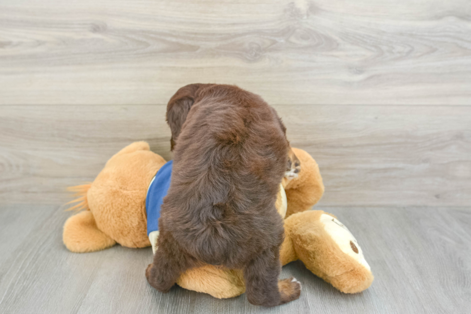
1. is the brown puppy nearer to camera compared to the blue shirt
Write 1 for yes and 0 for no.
1
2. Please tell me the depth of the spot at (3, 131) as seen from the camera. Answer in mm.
702 mm
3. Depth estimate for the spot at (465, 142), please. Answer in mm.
704 mm
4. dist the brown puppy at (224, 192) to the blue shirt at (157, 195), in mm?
143 mm
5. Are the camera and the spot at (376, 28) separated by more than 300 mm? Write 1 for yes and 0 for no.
1
